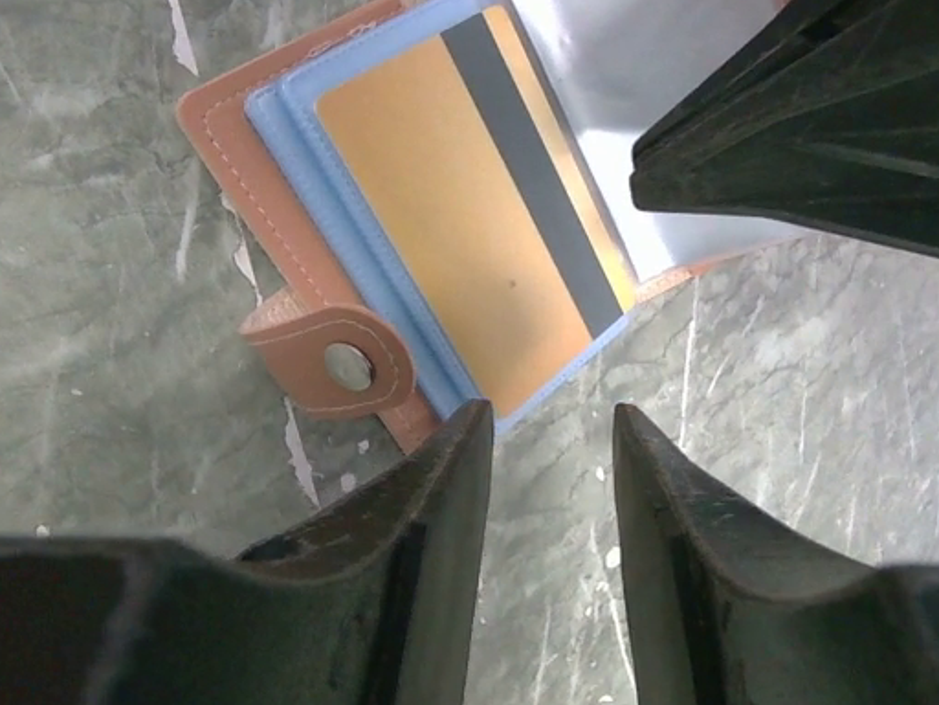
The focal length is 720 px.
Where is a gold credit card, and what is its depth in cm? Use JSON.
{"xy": [455, 147], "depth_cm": 16.4}
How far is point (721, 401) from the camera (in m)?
0.257
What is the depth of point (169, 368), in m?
0.142
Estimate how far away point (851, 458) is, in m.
0.321
